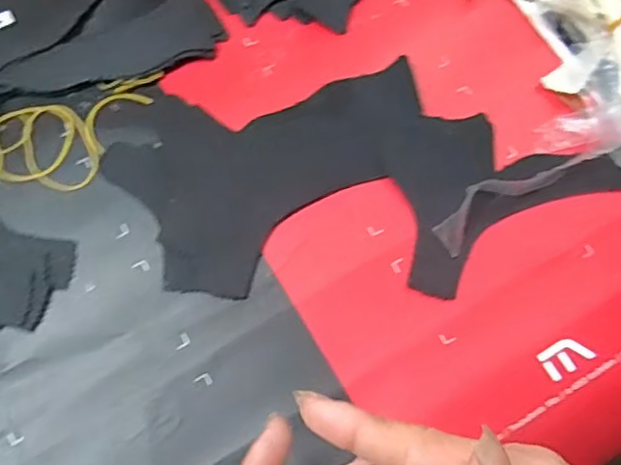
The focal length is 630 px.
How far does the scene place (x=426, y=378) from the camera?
335mm

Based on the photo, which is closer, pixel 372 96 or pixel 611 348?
pixel 611 348

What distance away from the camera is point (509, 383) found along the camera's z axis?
0.33m

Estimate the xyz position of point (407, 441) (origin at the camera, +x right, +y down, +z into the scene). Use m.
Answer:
(0.031, 0.068, 0.204)

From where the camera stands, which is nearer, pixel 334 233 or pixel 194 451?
pixel 194 451

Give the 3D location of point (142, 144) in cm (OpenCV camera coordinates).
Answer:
(-9.7, -5.1, 36.0)

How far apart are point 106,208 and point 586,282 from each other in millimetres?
270

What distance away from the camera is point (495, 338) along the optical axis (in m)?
0.34

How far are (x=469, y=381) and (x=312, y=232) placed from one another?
0.383ft

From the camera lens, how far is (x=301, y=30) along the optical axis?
39.3 cm

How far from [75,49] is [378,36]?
7.21 inches

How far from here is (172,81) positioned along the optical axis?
376 millimetres

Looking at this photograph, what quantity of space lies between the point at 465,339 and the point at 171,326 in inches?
6.23

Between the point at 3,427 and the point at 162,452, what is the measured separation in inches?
3.26

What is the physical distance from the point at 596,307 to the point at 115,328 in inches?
10.32

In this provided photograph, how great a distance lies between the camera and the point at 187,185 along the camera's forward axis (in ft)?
1.16

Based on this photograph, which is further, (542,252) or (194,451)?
(542,252)

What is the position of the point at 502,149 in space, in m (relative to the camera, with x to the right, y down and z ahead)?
(0.113, -0.049, 0.377)

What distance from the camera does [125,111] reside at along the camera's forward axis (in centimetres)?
36.8

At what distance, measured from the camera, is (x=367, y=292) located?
34.7 centimetres

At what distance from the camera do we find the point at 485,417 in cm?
32.9
